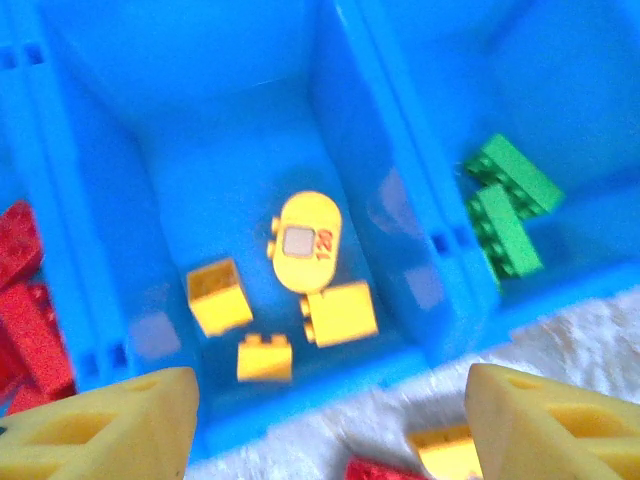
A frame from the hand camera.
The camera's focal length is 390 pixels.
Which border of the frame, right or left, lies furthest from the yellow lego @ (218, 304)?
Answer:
right
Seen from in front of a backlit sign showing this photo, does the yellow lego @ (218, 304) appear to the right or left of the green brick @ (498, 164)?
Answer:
left
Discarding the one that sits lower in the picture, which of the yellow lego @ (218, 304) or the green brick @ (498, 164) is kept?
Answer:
the green brick
